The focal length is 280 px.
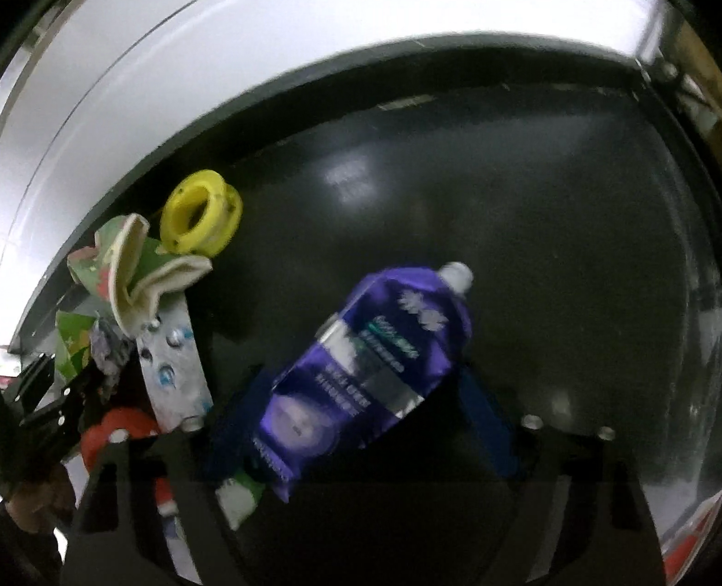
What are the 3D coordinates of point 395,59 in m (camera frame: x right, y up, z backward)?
(0.019, 0.132, -0.118)

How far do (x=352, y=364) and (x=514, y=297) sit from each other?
8.2 centimetres

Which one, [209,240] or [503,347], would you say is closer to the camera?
[503,347]

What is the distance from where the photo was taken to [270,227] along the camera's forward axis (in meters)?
0.151

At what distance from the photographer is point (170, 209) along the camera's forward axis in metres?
0.145

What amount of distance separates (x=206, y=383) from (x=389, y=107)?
0.198 meters

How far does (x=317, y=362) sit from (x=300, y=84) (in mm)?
145

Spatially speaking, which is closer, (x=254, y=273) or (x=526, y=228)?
(x=526, y=228)

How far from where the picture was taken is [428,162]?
0.465 ft

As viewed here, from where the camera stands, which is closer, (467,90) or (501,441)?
(501,441)

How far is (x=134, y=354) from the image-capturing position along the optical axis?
0.482 ft

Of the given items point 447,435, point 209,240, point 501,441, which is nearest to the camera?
point 501,441

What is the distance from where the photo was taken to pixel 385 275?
0.345 feet

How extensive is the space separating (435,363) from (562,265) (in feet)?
0.290

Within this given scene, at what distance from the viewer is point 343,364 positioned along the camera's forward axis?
0.345 ft

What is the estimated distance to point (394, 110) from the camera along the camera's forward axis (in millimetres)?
152

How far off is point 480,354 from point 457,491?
0.071 meters

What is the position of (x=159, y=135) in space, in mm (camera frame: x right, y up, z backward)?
(-133, 104, -128)

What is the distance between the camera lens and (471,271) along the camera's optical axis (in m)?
0.128

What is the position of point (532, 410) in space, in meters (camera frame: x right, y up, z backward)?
(0.083, -0.056, -0.110)

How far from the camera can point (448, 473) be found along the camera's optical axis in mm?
111

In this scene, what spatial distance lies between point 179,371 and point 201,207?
106 millimetres

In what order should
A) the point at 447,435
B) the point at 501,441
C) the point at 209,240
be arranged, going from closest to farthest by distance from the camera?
1. the point at 501,441
2. the point at 447,435
3. the point at 209,240
